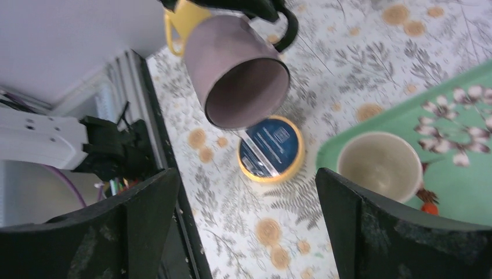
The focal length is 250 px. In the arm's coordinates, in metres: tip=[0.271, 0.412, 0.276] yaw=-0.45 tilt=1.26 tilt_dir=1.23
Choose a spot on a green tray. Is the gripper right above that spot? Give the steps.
Green tray: at (456, 143)
Spot straight below the gripper: (307, 212)
Offset right in the picture ≈ 0.205 m
Offset up in the picture ≈ 0.079 m
Picture right, in the arm's axes = (cos(yaw), sin(yaw)) = (cos(-0.45), sin(-0.45)) = (0.900, -0.435)
Picture up, in the arm's axes = (-sin(yaw), cos(yaw)) = (0.435, 0.900)
Move = offset right · picture right + offset up · picture up = 0.205 · (0.900, -0.435) + 0.079 · (0.435, 0.900) = (0.219, -0.018) m
New position = tip + move = (0.271, 0.412) + (0.219, -0.018) = (0.490, 0.394) m
Distance to move = √(0.219² + (-0.018)²) = 0.220 m
Lined up (within 0.02 m)? 0.220 ≥ 0.02, so no
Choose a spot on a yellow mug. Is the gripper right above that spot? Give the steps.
Yellow mug: at (183, 20)
Spot straight below the gripper: (307, 212)
Offset right in the picture ≈ -0.181 m
Offset up in the picture ≈ 0.340 m
Picture right, in the arm's axes = (cos(yaw), sin(yaw)) = (cos(-0.45), sin(-0.45)) = (0.900, -0.435)
Picture up, in the arm's axes = (-sin(yaw), cos(yaw)) = (0.435, 0.900)
Move = offset right · picture right + offset up · picture up = -0.181 · (0.900, -0.435) + 0.340 · (0.435, 0.900) = (-0.015, 0.385) m
New position = tip + move = (0.271, 0.412) + (-0.015, 0.385) = (0.256, 0.797) m
Distance to move = √((-0.015)² + 0.385²) = 0.385 m
Lined up (within 0.02 m)? 0.385 ≥ 0.02, so no
